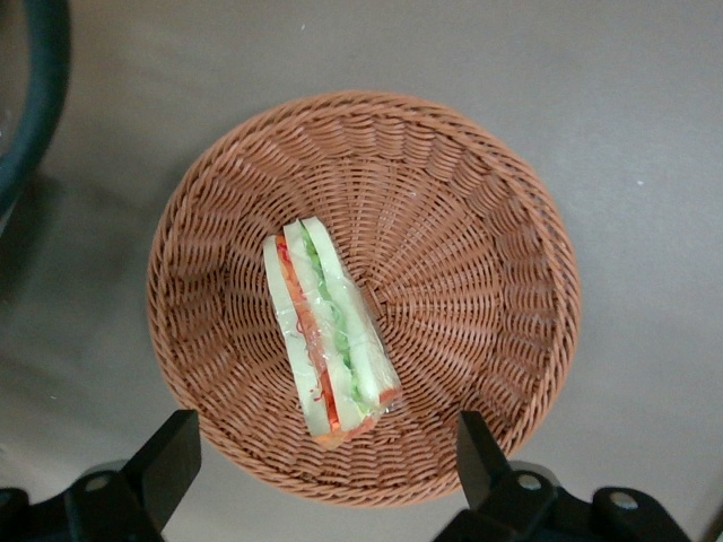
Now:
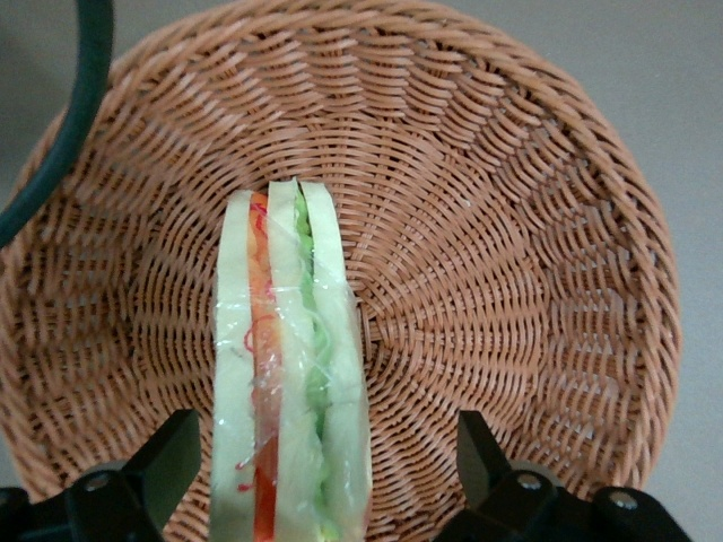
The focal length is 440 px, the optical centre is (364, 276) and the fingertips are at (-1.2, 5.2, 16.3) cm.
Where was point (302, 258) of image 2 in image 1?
[314, 270]
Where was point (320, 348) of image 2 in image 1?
[337, 320]
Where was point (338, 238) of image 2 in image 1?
[335, 252]
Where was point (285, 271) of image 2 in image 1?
[307, 281]
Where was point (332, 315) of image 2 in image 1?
[340, 298]
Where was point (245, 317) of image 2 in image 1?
[293, 315]
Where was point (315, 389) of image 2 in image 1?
[339, 342]
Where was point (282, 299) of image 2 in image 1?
[310, 298]
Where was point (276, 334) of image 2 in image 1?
[312, 319]
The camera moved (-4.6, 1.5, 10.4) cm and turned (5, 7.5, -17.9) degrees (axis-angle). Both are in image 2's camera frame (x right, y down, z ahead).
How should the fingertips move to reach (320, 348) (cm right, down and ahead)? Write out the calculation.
Match in image 1: (337, 320)
Lens distortion: small
Corrected for the turn = (337, 320) rotated by (-5, -7.5, 17.9) degrees = (260, 340)
Parallax in x = 260 - 320 = -60 px
Pixels from centre = 260 - 364 = -104 px
Depth = (focal length * move right - pixels from centre * move ahead) / parallax = (440 * (-4.6) - (-104) * 10.4) / (-60) = (-2024 - (-1081.6)) / (-60) = -942.4 / (-60) = 15.7 cm
Right of the camera = (x - centre x) * depth / focal length = (320 - 364) * 15.7 / 440 = -1.6 cm
Down from the camera = (y - centre y) * depth / focal length = (348 - 276) * 15.7 / 440 = 2.6 cm
Offset = (right, down, depth) - fingertips = (-1.6, 2.6, 15.7) - (-1.2, 5.2, 16.3) = (-0.4, -2.6, -0.6) cm
Is that point where the fingertips would close? no
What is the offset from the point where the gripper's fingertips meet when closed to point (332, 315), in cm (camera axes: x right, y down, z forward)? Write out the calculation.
Match in image 1: (340, 298)
Lens distortion: small
Corrected for the turn = (340, 298) rotated by (-5, -7.5, 17.9) degrees = (270, 319)
Parallax in x = 270 - 332 = -62 px
Pixels from centre = 270 - 364 = -94 px
Depth = (focal length * move right - pixels from centre * move ahead) / parallax = (440 * (-4.6) - (-94) * 10.4) / (-62) = (-2024 - (-977.6)) / (-62) = -1046.4 / (-62) = 16.9 cm
Right of the camera = (x - centre x) * depth / focal length = (332 - 364) * 16.9 / 440 = -1.2 cm
Down from the camera = (y - centre y) * depth / focal length = (315 - 276) * 16.9 / 440 = 1.5 cm
Offset = (right, down, depth) - fingertips = (-1.2, 1.5, 16.9) - (-1.2, 5.2, 16.3) = (0.0, -3.7, 0.6) cm
Is that point where the fingertips would close? no
